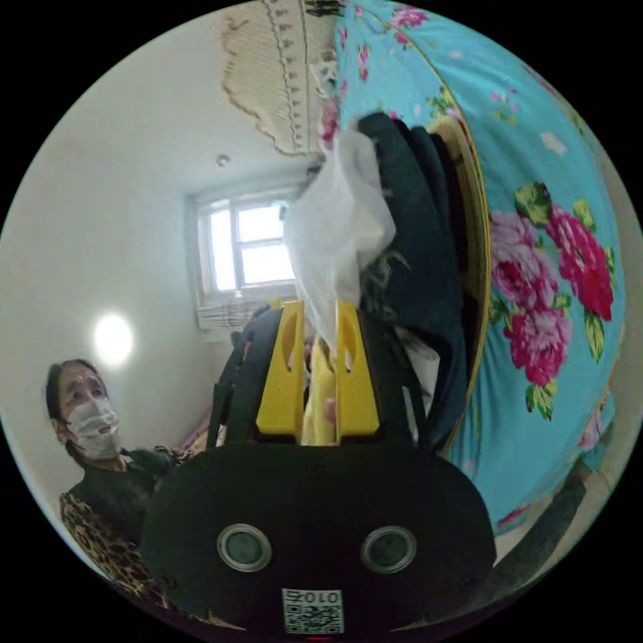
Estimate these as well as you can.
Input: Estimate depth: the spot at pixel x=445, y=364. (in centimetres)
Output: 30
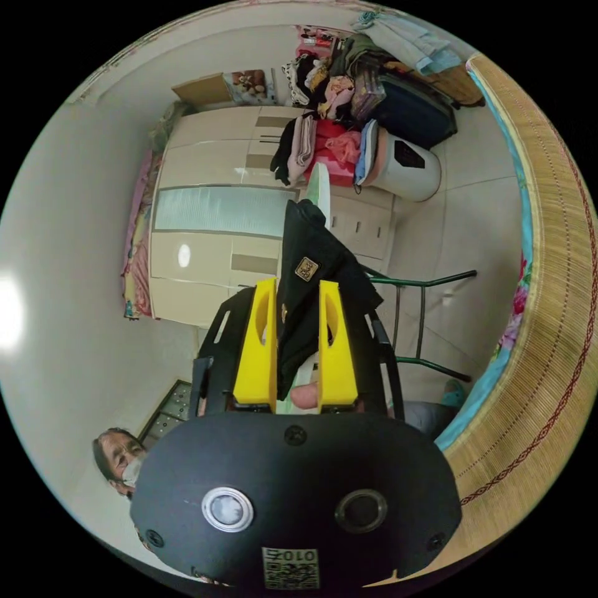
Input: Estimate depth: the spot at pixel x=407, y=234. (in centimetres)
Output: 127
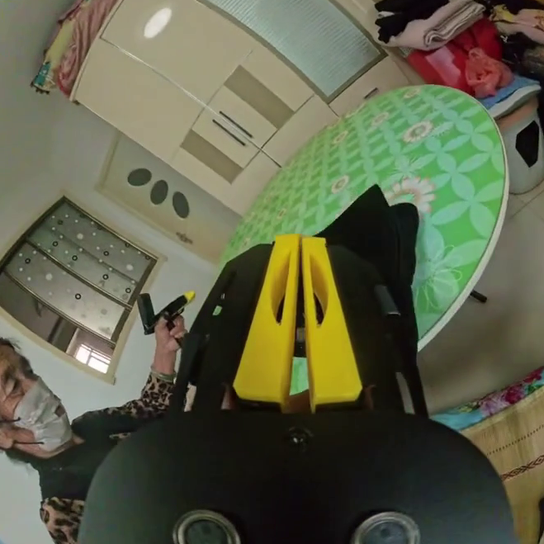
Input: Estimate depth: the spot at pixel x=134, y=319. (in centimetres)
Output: 219
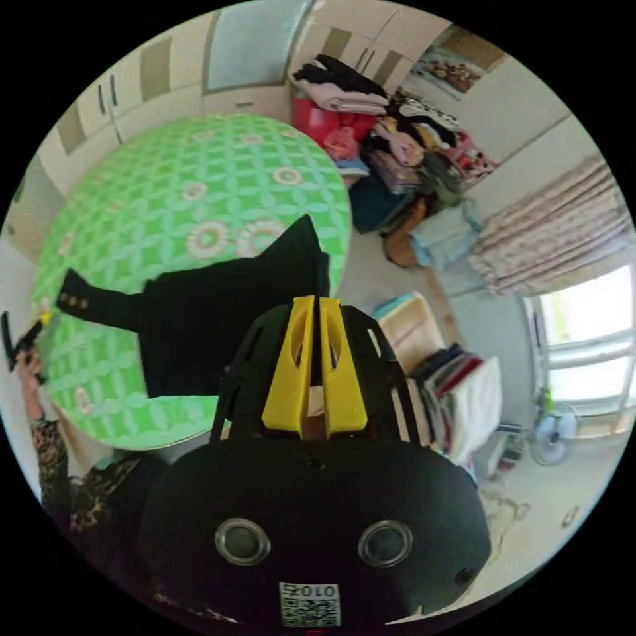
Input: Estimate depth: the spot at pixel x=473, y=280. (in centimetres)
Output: 127
